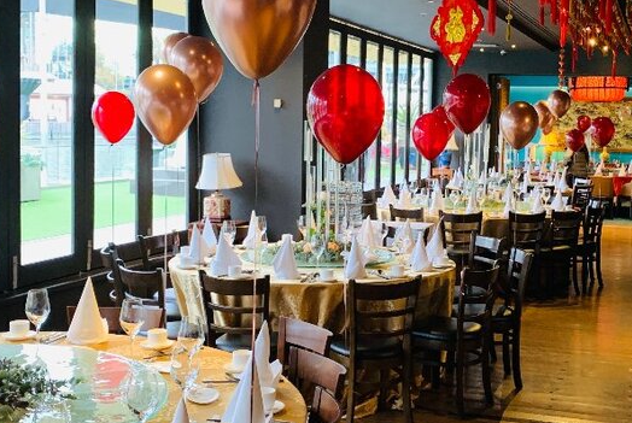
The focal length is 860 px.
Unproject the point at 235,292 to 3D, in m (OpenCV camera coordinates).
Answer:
(-0.46, 0.47, 4.99)

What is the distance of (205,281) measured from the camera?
5.07 m

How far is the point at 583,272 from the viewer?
10039 mm

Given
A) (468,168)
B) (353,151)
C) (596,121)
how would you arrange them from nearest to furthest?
(353,151), (468,168), (596,121)

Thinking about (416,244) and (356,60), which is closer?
(416,244)

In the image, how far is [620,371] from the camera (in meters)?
6.52

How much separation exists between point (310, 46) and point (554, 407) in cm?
525

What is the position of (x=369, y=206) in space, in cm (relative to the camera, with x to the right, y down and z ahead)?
(68, -6, 1077)

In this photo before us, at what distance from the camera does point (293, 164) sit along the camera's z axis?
31.0ft

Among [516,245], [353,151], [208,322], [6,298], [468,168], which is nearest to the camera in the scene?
[353,151]

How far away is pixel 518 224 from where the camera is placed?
924cm

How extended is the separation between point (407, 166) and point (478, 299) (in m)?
11.1

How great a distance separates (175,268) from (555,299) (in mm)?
5035

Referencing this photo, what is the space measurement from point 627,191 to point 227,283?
15.4 m

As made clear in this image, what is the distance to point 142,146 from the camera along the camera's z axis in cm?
846

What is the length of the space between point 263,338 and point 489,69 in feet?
51.8

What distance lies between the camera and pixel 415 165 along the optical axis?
17.9 metres

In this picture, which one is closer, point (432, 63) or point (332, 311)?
point (332, 311)

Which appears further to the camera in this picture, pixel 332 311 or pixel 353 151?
pixel 332 311

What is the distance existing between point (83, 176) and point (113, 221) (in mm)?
663

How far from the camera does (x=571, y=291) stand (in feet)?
32.5

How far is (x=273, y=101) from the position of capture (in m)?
9.47

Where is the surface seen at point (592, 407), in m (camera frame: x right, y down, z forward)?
(1.86, 1.32, 5.68)
